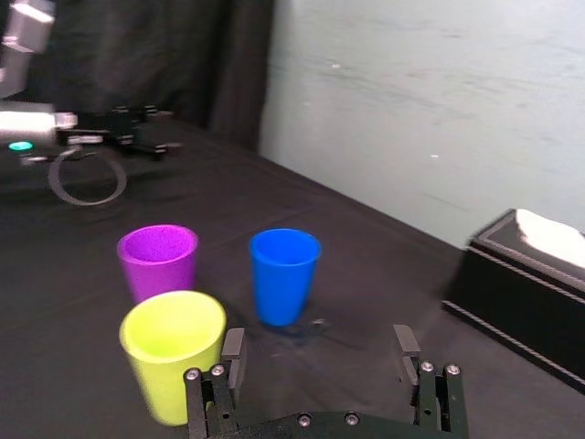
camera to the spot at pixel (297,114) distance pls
104.5 centimetres.
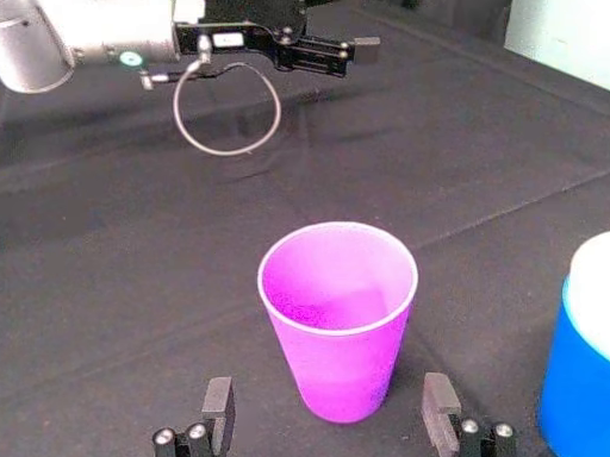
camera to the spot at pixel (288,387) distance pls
24.3 centimetres.
